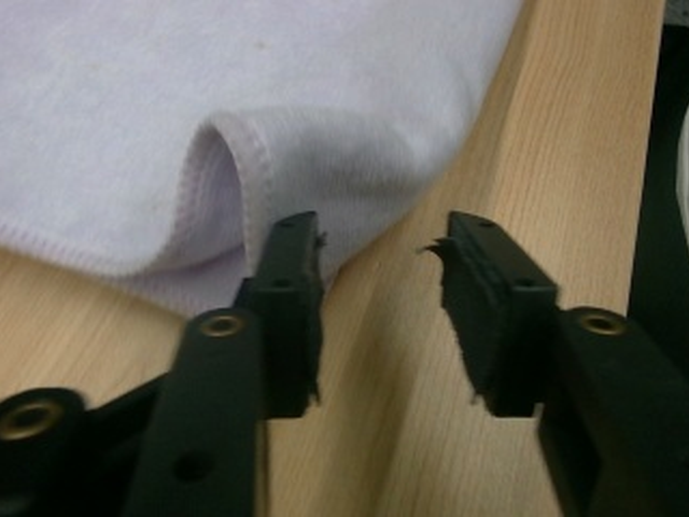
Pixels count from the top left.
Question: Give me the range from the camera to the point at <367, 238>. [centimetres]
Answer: Around 13.3 cm.

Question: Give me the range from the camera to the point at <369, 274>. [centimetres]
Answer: Around 13.8 cm.

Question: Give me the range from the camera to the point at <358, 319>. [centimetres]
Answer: Around 13.2 cm.

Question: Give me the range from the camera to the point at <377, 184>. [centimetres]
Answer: Around 11.5 cm.

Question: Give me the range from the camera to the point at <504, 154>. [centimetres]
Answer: Around 15.6 cm.

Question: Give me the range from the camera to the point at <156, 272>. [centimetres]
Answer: Around 11.7 cm.

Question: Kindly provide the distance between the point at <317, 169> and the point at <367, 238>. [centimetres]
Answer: The distance is about 3.7 cm.

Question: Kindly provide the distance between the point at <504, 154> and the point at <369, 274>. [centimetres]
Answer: Looks like 6.4 cm.

